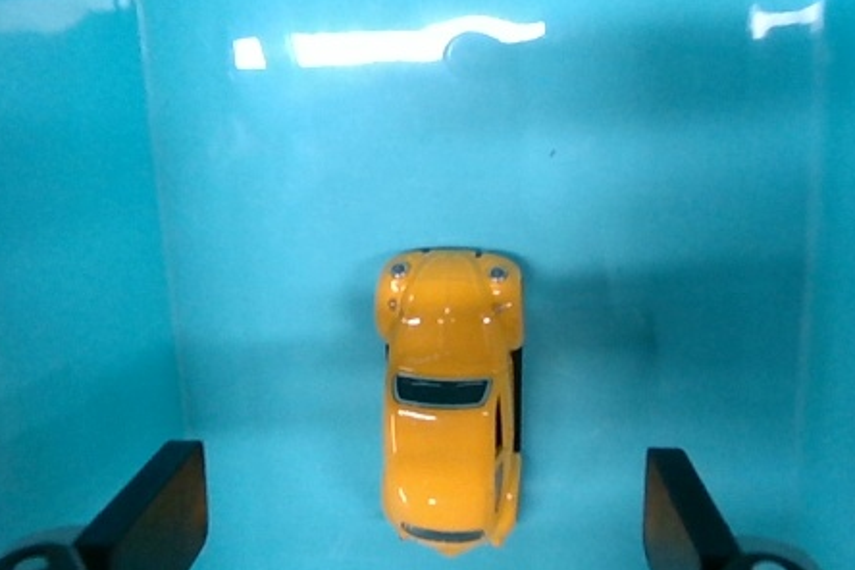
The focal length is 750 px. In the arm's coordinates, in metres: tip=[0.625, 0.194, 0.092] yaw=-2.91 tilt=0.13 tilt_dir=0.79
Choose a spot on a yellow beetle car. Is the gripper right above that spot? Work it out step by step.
Yellow beetle car: at (451, 413)
Going straight down, the gripper lands at: (459, 388)
Offset right in the image ≈ -0.002 m
Offset up in the image ≈ -0.007 m
Image right, in the arm's axes = (cos(yaw), sin(yaw)) = (cos(-2.91), sin(-2.91)) = (-0.973, -0.230)
Image up, in the arm's axes = (-sin(yaw), cos(yaw)) = (0.230, -0.973)
Move = offset right * image right + offset up * image up = -0.002 * (-0.973, -0.230) + (-0.007) * (0.230, -0.973) = (0.000, 0.007) m
Target = tip + move = (0.625, 0.194) + (0.000, 0.007) = (0.625, 0.201) m
Length of the move = sqrt(0.000^2 + 0.007^2) = 0.007 m
Lined up (within 0.02 m)? 0.007 < 0.02, so yes
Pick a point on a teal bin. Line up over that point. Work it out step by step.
Teal bin: at (27, 222)
Going straight down, the gripper lands at: (459, 388)
Offset right in the image ≈ -0.107 m
Offset up in the image ≈ 0.056 m
Image right, in the arm's axes = (cos(yaw), sin(yaw)) = (cos(-2.91), sin(-2.91)) = (-0.973, -0.230)
Image up, in the arm's axes = (-sin(yaw), cos(yaw)) = (0.230, -0.973)
Move = offset right * image right + offset up * image up = -0.107 * (-0.973, -0.230) + 0.056 * (0.230, -0.973) = (0.117, -0.030) m
Target = tip + move = (0.625, 0.194) + (0.117, -0.030) = (0.742, 0.164) m
Length of the move = sqrt(0.117^2 + (-0.030)^2) = 0.121 m
Lined up already (within 0.02 m)? 0.121 >= 0.02, so no
